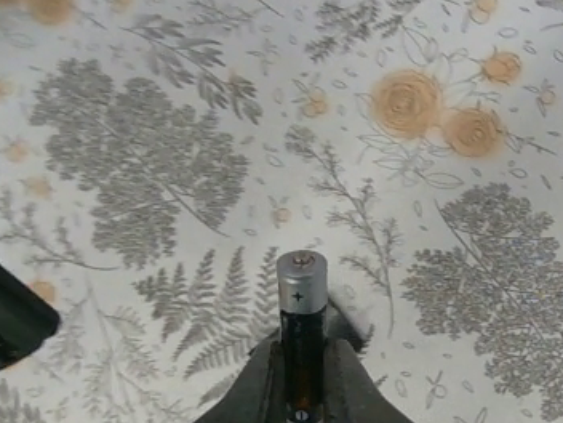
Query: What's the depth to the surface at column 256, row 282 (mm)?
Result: 398 millimetres.
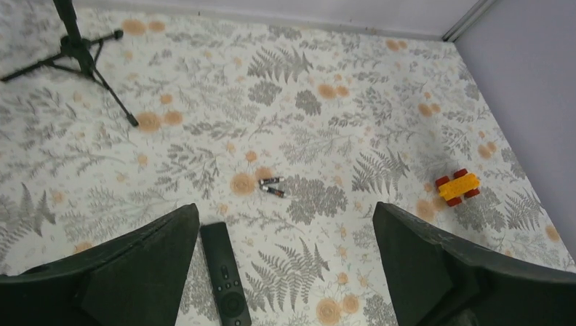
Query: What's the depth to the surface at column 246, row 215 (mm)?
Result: 490 millimetres.
